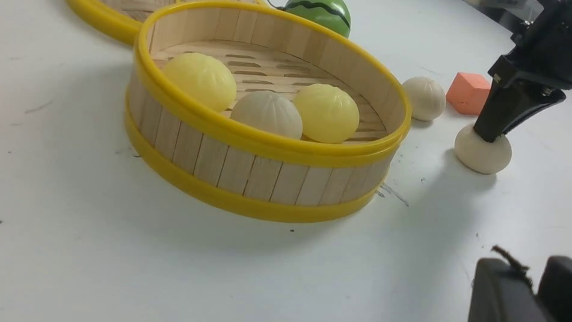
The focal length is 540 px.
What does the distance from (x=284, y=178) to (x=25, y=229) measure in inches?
6.08

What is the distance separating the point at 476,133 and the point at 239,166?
26.4cm

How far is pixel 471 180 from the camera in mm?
504

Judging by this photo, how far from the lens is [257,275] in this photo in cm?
33.7

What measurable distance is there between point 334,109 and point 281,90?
0.077 m

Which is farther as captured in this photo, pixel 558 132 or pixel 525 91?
pixel 558 132

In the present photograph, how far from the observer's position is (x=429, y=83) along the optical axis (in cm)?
56.0

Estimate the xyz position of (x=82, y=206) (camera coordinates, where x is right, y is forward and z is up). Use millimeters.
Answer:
(-125, 342, -28)

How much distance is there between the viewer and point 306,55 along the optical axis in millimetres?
534

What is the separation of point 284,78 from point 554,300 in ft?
1.338

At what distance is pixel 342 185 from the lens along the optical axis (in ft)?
1.251

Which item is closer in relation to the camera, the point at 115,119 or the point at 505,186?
the point at 115,119

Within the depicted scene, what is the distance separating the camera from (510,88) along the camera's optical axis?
0.462m

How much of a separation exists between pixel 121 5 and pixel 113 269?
310mm

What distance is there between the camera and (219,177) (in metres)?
0.364

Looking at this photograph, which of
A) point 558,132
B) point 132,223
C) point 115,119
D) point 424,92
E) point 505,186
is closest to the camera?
point 132,223

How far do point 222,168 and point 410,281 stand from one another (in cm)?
15.0

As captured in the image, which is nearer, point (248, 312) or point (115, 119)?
point (248, 312)

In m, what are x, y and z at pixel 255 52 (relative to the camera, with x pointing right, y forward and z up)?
(-0.028, 0.516, 0.103)

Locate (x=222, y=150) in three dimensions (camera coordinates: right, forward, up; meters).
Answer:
(-0.041, 0.352, 0.007)

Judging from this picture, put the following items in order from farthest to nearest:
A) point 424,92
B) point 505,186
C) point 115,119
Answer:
point 424,92, point 505,186, point 115,119

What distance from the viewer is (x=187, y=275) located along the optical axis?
322mm

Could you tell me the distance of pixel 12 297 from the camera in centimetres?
28.1
